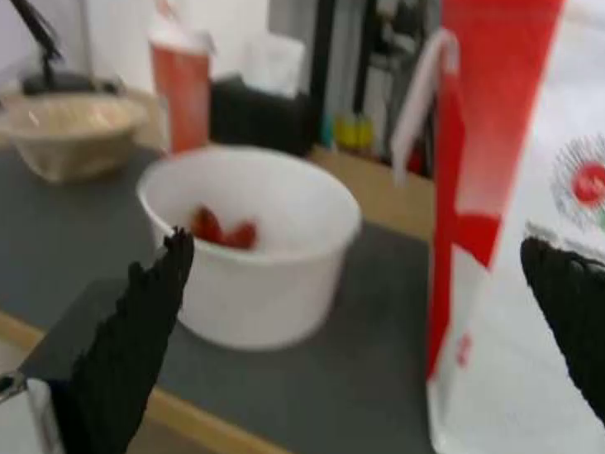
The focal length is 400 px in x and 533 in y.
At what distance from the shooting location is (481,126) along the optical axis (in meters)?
0.275

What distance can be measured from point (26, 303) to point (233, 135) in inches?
19.16

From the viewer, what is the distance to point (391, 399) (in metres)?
0.383

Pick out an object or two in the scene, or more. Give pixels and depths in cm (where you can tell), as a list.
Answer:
- white lid (175,33): 51.4 cm
- white-and-red takeout bag (591,222): 24.5 cm
- beige pulp bowl (66,131)

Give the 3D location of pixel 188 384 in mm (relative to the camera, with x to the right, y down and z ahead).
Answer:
(-104, 107, 366)

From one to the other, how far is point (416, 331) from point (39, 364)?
44.0cm

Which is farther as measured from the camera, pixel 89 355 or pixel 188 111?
pixel 188 111

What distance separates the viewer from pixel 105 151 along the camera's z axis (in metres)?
0.631

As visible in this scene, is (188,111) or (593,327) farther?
(188,111)

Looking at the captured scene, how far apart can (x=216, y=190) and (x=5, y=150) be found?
379 millimetres

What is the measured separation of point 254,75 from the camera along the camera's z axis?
0.874m

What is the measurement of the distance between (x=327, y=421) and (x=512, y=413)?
154mm

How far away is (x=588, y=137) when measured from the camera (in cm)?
23.9

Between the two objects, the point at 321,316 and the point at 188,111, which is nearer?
the point at 321,316

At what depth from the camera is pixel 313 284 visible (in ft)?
1.260

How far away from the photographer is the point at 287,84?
85.8cm

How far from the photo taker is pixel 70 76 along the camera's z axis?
3.257 ft

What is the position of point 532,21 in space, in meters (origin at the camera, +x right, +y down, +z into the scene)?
(0.146, -0.098, 0.246)
